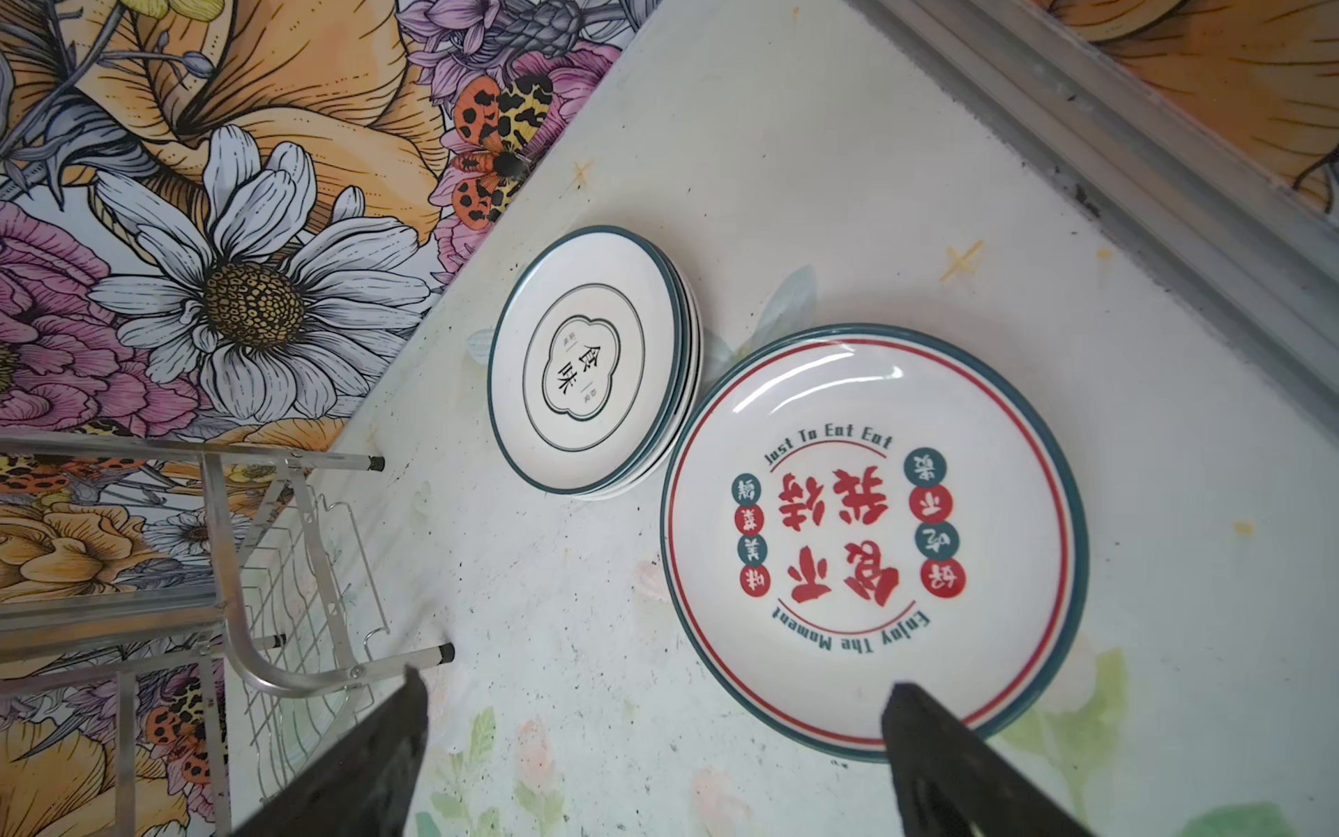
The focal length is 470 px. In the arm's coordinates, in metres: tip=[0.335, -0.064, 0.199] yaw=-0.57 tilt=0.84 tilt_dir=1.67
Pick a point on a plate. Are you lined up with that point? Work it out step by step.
Plate: pixel (876, 538)
Where the gripper would land, going straight down: (852, 594)
Offset right in the picture ≈ 0.013 m
Offset up in the picture ≈ 0.026 m
Picture right, in the arm's axes = (cos(yaw), sin(yaw)) = (cos(-0.57), sin(-0.57)) = (0.842, -0.540)
Picture up, in the arm's axes = (-sin(yaw), cos(yaw)) = (0.540, 0.842)
Move = offset right * picture right + offset up * picture up = 0.013 * (0.842, -0.540) + 0.026 * (0.540, 0.842) = (0.025, 0.015) m
New position = tip + move = (0.335, -0.064) + (0.025, 0.015) = (0.360, -0.049) m
Length of the move = sqrt(0.025^2 + 0.015^2) = 0.029 m
Lined up (within 0.02 m)? 0.029 >= 0.02, so no
